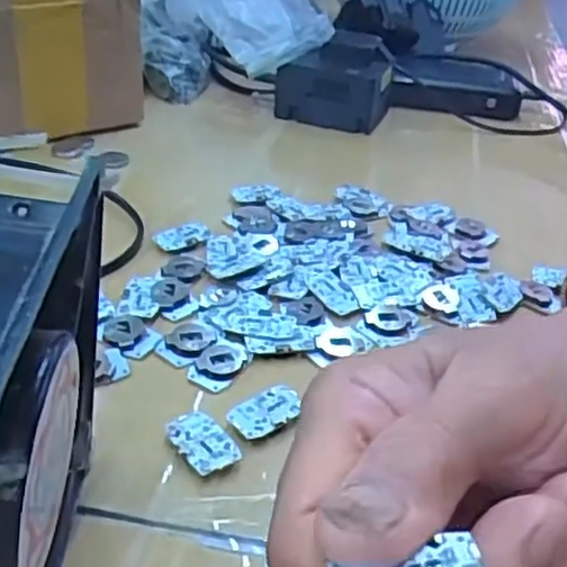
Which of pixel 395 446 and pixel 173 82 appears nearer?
pixel 395 446

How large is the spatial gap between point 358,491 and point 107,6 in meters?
0.369

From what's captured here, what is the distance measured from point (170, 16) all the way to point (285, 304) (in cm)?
30.0

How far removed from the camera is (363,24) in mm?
615

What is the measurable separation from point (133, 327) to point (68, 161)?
0.174 m

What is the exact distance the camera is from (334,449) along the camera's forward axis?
0.179 metres

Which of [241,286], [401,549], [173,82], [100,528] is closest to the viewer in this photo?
[401,549]

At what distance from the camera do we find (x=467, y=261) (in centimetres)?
39.3

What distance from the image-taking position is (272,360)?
12.56 inches

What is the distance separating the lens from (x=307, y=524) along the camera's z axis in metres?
0.166

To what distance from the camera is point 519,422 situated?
0.178m

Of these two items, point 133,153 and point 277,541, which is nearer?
point 277,541

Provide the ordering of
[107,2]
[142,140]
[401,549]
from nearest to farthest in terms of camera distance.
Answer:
[401,549], [107,2], [142,140]

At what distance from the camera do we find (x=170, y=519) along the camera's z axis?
0.830ft

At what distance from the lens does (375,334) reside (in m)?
0.337

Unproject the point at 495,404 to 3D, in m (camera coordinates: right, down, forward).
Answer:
(0.049, 0.028, 0.175)

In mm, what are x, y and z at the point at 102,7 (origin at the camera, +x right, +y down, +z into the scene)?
(-106, -162, 440)

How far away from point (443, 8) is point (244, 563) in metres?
0.589

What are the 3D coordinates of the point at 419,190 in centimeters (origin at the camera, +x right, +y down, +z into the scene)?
(10.7, -7.3, 59.2)

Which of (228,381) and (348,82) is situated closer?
(228,381)

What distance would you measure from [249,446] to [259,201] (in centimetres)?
18.4

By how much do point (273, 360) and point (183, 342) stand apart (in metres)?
0.039

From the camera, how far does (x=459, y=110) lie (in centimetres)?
59.1
